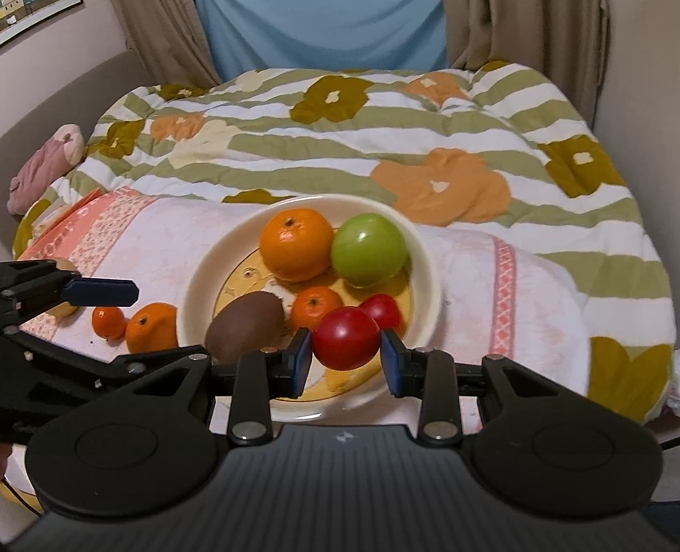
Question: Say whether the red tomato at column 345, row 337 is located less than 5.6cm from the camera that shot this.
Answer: no

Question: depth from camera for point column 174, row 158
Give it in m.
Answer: 0.866m

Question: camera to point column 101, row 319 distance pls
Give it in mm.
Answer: 247mm

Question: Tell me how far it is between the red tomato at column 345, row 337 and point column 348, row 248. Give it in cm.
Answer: 10.6cm

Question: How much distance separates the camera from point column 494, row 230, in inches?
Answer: 20.5in

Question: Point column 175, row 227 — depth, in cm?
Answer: 35.9cm

